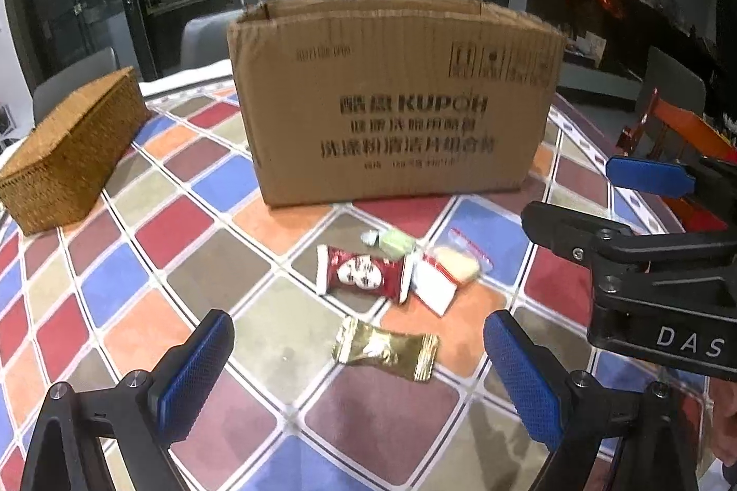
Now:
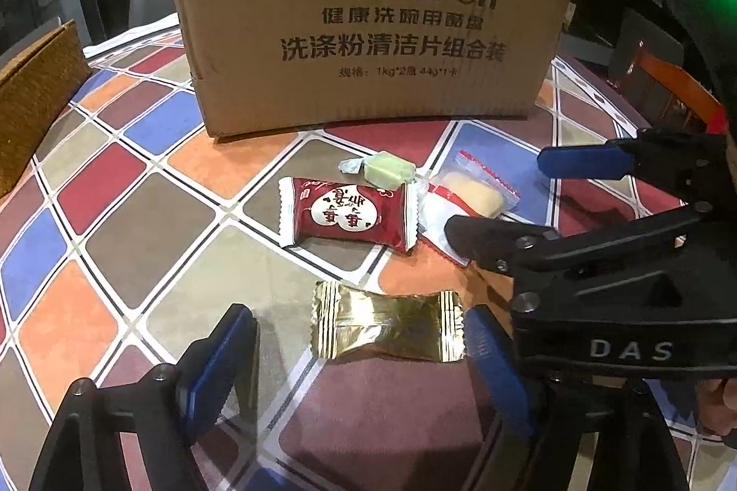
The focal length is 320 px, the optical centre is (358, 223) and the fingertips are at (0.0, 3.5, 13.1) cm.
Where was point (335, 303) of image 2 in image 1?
[350, 333]
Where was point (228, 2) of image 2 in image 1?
[281, 114]
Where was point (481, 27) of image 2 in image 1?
[474, 127]
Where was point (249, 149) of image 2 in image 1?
[296, 217]
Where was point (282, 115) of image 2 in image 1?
[321, 193]
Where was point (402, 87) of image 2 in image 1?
[412, 174]
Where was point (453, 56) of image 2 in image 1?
[451, 150]
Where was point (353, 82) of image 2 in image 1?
[374, 171]
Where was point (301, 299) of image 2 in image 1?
[328, 330]
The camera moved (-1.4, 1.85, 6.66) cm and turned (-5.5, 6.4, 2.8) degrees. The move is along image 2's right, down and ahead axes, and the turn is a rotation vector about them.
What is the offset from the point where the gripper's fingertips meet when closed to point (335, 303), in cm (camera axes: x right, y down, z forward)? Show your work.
Match in image 1: (350, 333)
Lens distortion: too large to triangulate
Depth ≈ 12.1 cm
Right of the camera = (x - centre x) × depth / focal length = (335 - 358) × 12.1 / 320 = -0.9 cm
Down from the camera = (y - centre y) × depth / focal length = (303 - 223) × 12.1 / 320 = 3.0 cm
Offset = (right, down, depth) - fingertips = (-0.9, 3.0, 12.1) - (0.0, 3.5, 13.1) = (-0.9, -0.5, -1.0) cm
Between the fingers? yes
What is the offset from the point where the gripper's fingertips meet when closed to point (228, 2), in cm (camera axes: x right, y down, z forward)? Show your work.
Match in image 1: (281, 114)
Lens distortion: too large to triangulate
Depth ≈ 11.6 cm
Right of the camera ≈ -6.2 cm
Down from the camera ≈ -10.5 cm
Offset = (right, down, depth) - fingertips = (-6.2, -10.5, 11.6) - (0.0, 3.5, 13.1) = (-6.2, -14.0, -1.5) cm
Between the fingers? no
